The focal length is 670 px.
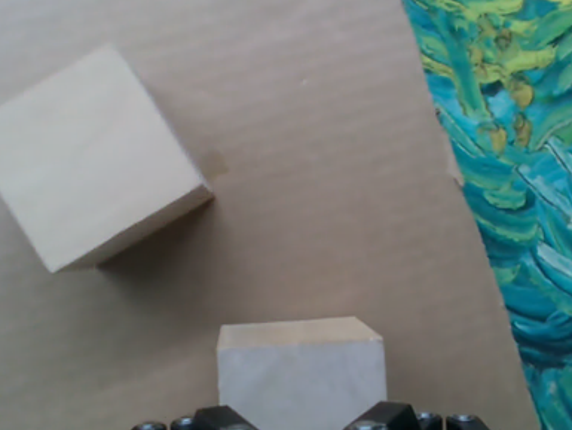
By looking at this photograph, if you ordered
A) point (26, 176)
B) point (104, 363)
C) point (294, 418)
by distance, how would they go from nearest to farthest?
point (294, 418), point (26, 176), point (104, 363)

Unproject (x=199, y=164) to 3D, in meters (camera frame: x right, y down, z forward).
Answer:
(-0.038, -0.022, 0.300)

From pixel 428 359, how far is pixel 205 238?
0.11 m

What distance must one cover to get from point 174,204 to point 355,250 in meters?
0.09

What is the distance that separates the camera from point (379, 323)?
0.30 m

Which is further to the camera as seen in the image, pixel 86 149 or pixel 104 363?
pixel 104 363

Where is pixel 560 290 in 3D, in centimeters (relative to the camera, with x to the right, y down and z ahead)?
(12.8, 3.5, 30.9)

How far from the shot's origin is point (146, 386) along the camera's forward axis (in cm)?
29.5

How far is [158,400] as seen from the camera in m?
0.29

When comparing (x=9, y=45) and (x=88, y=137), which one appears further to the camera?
(x=9, y=45)

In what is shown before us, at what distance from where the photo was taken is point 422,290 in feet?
0.99

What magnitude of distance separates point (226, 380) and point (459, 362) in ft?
0.47

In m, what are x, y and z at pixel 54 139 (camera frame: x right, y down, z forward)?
(-0.081, -0.026, 0.239)

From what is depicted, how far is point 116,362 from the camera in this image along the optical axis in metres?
0.29

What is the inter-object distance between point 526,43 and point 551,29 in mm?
14

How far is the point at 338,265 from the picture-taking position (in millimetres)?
300

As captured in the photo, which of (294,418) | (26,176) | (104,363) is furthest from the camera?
(104,363)

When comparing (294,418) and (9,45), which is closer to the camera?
(294,418)

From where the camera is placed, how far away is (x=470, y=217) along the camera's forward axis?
0.30m

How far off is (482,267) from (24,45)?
0.23 metres

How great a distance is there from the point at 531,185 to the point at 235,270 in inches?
5.62

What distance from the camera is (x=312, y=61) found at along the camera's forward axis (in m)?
0.30

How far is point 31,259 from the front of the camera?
296 mm
